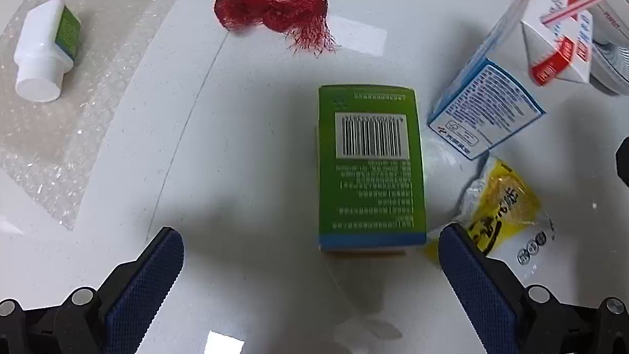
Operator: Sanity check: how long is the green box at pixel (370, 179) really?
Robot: 2.9 in
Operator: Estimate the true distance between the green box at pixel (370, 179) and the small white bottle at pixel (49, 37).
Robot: 8.6 in
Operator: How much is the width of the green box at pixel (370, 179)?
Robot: 1.8 in
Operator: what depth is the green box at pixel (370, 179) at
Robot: 5.2 in
